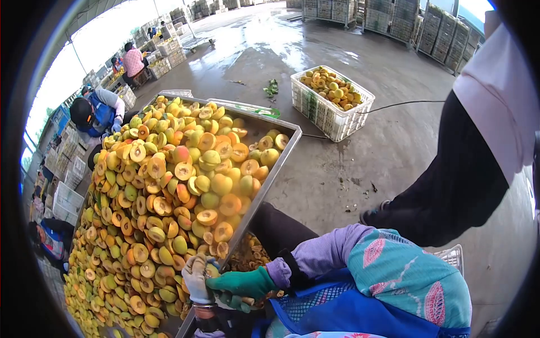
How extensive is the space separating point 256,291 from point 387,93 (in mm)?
1891

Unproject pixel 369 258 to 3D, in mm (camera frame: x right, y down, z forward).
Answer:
(132, 134, 215)

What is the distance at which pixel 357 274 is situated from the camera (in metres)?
0.22

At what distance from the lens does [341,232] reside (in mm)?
321

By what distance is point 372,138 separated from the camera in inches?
43.84

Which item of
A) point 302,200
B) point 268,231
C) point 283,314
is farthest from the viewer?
point 302,200

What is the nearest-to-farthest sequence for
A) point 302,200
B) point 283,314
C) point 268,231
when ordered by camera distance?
point 283,314, point 268,231, point 302,200

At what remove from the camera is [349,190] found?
944mm

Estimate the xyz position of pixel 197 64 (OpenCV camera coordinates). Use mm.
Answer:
(-1308, -1614, 2038)

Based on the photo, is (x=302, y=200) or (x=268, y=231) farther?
(x=302, y=200)

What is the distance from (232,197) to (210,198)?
71 mm

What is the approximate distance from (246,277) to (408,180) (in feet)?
3.85

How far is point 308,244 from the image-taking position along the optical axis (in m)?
0.33

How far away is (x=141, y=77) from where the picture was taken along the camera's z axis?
1965 mm

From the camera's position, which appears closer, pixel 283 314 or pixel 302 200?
pixel 283 314

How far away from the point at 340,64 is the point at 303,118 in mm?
1093

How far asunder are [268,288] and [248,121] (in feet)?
1.94

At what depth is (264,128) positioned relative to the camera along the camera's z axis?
2.133 feet

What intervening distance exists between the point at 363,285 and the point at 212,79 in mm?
2215

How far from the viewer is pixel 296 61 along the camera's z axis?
5.430ft

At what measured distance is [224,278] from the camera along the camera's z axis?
0.28m

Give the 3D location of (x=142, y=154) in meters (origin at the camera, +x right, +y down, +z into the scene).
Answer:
(-0.449, -0.051, 0.412)
